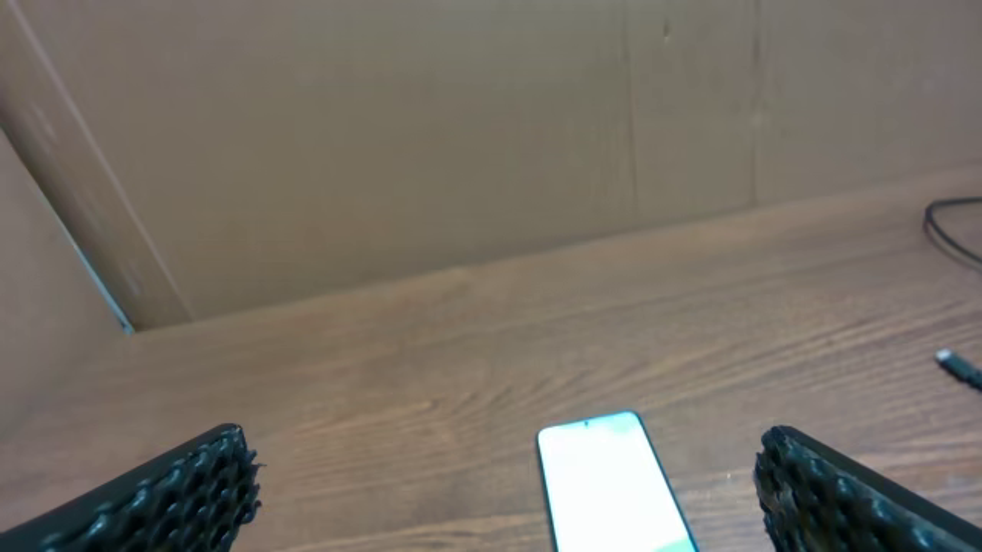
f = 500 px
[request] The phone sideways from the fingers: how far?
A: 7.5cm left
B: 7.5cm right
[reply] B
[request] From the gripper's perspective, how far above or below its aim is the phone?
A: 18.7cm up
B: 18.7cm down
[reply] B
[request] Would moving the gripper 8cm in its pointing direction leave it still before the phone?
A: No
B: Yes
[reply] B
